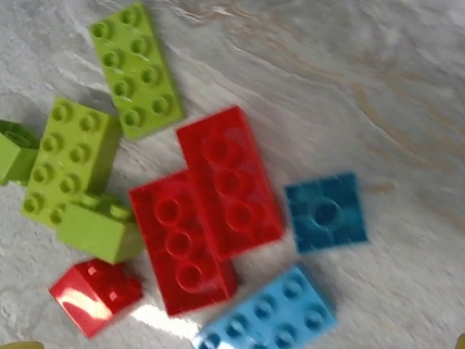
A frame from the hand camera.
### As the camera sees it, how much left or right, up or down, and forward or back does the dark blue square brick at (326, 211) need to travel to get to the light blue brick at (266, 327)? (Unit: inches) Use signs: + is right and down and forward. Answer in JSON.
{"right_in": -1.0, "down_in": 2.1, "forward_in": 0.3}

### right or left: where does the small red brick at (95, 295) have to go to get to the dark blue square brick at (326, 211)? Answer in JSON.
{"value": "right"}

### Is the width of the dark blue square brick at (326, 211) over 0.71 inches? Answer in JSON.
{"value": true}

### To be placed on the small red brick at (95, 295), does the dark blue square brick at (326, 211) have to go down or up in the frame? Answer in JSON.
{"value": "down"}

